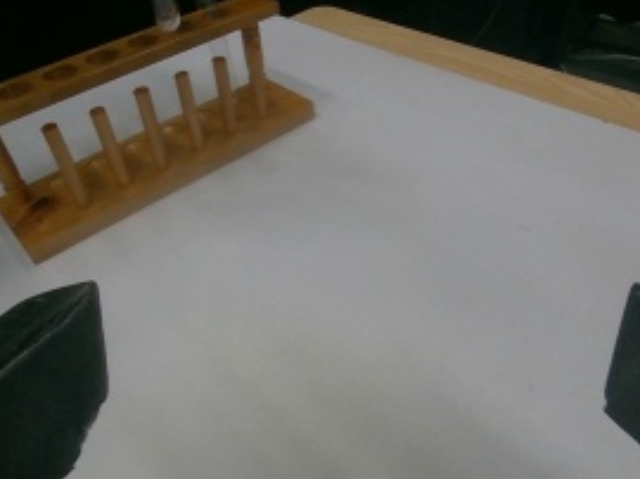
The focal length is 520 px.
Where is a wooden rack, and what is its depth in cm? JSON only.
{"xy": [58, 207], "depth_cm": 34.0}
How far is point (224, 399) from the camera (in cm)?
24.9
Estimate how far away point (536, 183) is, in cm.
34.4
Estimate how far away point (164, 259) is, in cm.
31.9
